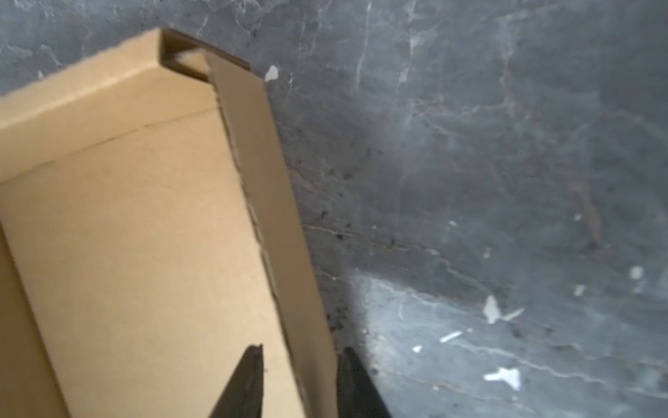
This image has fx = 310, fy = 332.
<question>Report the depth value at the spot at (68,300). No need to be exact. Tell me briefly.</question>
<answer>Depth: 14 centimetres.</answer>
<question>I'd like to know the distance between the spot at (642,378) and the spot at (514,128). No need to be exact. Tell me briefly.</question>
<answer>Approximately 9 centimetres.</answer>
<question>how about the spot at (469,402), is it farther than 6 centimetres from the camera</question>
<answer>Yes</answer>
<question>Find the distance between the spot at (642,378) and the camera. No need to be exact. Answer in a sentence.</question>
<answer>The camera is 12 centimetres from the spot at (642,378).</answer>
